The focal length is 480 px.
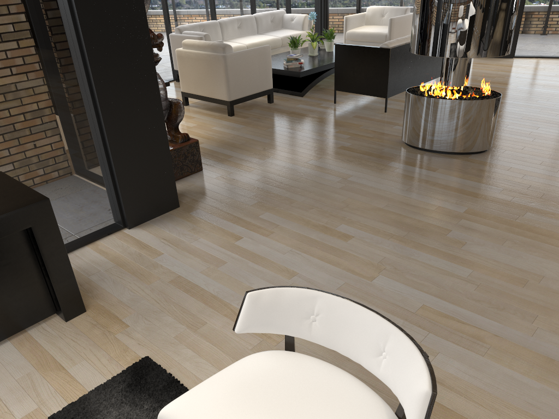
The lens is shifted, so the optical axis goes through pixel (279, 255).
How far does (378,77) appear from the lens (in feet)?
19.4

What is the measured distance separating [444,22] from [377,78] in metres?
1.77

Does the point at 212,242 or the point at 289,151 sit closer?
the point at 212,242

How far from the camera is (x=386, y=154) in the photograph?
15.8 feet

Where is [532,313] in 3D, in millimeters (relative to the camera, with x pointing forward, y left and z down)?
(2653, -1393, 321)

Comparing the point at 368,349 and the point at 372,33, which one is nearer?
the point at 368,349

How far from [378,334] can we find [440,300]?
51.3 inches

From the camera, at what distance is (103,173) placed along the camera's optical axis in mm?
3508

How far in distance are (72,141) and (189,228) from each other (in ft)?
3.29

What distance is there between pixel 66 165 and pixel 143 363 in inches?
63.8

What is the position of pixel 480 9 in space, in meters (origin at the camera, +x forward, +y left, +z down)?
(4.02, -1.67, -2.06)

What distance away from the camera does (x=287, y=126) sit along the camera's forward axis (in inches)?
226

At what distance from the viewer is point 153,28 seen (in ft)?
25.1

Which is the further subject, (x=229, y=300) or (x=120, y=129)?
(x=120, y=129)

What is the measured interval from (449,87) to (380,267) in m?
2.38

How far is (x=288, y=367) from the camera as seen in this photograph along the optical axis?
1.79 m

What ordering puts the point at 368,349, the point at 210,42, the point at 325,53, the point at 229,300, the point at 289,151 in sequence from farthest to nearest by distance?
1. the point at 325,53
2. the point at 210,42
3. the point at 289,151
4. the point at 229,300
5. the point at 368,349

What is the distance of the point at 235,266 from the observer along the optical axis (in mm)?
3199

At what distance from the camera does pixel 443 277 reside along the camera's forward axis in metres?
2.98

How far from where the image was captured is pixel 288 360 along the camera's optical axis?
183cm

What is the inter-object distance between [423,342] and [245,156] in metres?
3.05

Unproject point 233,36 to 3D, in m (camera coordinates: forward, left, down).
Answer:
(8.40, 0.80, -3.82)

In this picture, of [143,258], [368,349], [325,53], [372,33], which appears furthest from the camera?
[372,33]
